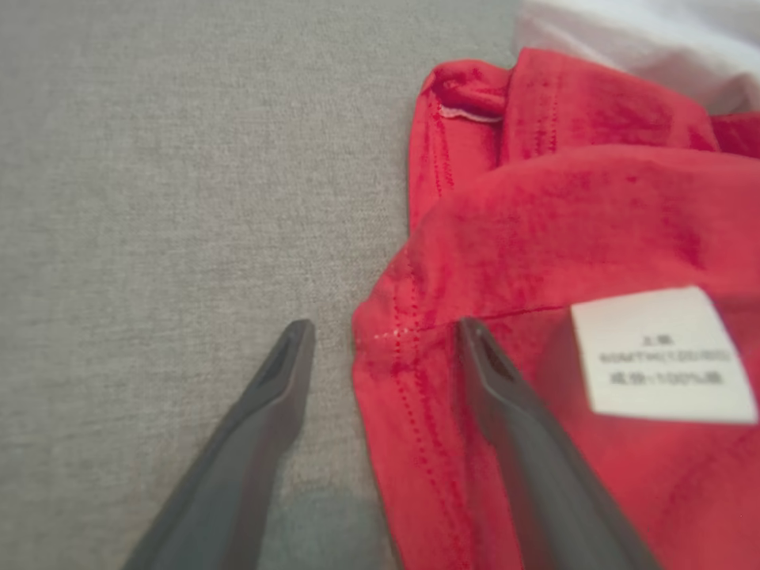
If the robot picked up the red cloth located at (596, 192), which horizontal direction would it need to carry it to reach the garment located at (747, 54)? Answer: right
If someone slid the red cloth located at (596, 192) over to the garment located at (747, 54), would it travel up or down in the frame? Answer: up
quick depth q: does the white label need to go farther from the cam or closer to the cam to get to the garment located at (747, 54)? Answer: farther
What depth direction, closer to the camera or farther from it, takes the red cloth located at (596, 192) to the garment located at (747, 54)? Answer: farther
